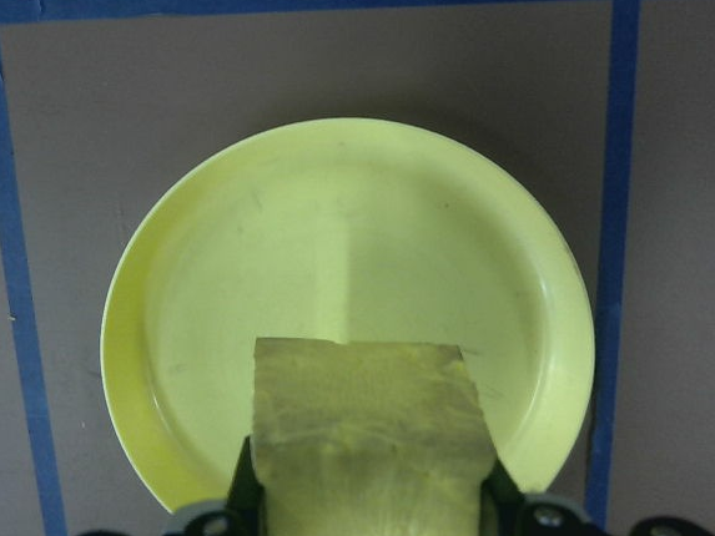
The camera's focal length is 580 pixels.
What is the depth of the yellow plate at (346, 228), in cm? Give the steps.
Actual span ≈ 18.0 cm
Opposite edges: (104, 321), (587, 297)
Span in the image = √((587 − 104)² + (321 − 297)²) = 484 px
Depth = focal length × actual span ÷ span in the image = 580 × 18.0 ÷ 484 = 21.6 cm
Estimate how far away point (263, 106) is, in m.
0.22
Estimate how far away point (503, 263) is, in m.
0.22
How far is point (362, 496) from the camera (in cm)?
12.9
